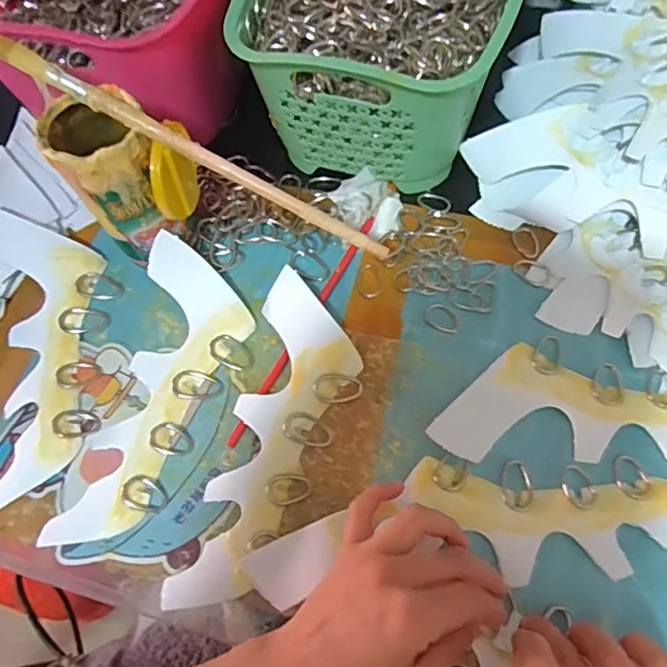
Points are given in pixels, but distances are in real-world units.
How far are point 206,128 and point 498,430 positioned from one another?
0.364m

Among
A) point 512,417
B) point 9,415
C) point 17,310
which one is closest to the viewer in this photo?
point 512,417

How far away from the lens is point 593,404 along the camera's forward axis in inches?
14.12

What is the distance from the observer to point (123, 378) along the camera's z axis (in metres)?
0.411

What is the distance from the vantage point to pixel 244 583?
0.336 m

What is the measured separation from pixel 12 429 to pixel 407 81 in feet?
1.182

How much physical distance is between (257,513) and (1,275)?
0.282m

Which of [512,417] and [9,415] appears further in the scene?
[9,415]

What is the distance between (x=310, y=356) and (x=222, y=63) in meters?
0.260

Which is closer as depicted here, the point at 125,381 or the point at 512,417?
the point at 512,417

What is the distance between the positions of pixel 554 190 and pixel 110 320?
35.6 cm

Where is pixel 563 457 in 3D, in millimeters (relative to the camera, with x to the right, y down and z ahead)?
(153, 82, 349)

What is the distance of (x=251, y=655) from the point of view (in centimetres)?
28.2

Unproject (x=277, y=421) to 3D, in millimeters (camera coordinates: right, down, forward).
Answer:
(-37, 60, 375)

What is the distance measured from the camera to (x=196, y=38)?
420mm

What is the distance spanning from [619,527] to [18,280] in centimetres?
47.8

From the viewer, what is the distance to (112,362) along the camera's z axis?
41.7cm

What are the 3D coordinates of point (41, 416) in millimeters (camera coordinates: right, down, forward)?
(-199, 58, 390)

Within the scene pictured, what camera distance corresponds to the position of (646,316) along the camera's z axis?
377mm

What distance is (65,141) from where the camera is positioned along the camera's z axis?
1.295 feet

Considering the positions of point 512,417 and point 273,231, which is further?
point 273,231

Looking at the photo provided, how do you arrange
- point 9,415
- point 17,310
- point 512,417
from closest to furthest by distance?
point 512,417
point 9,415
point 17,310

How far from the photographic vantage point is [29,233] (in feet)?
1.480
